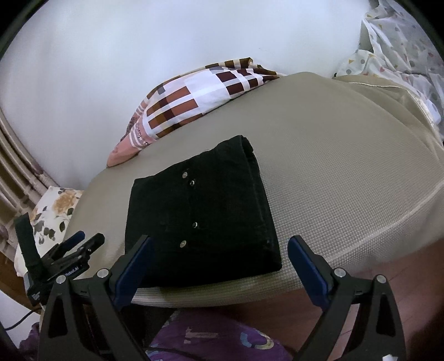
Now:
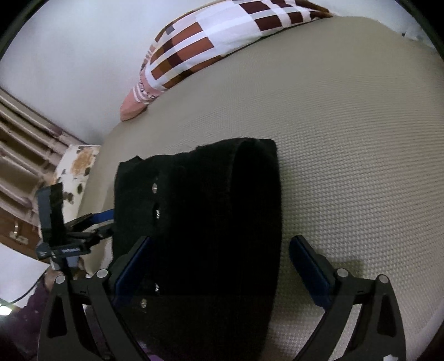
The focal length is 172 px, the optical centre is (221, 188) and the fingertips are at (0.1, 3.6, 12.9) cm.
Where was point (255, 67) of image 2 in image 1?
[228, 120]
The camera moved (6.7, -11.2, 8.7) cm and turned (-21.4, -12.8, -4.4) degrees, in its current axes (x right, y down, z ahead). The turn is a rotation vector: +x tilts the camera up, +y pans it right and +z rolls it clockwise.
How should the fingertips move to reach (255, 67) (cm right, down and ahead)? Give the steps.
In image 1: (228, 120)
Lens distortion: too large to triangulate
Estimated depth ~ 22.7 cm
Right of the camera ~ 5.6 cm
Down from the camera ~ -20.0 cm
Offset = (right, down, depth) - fingertips = (5.6, -20.0, 22.7) - (0.1, 3.6, 12.9) = (5.5, -23.6, 9.8) cm
Between the fingers? no
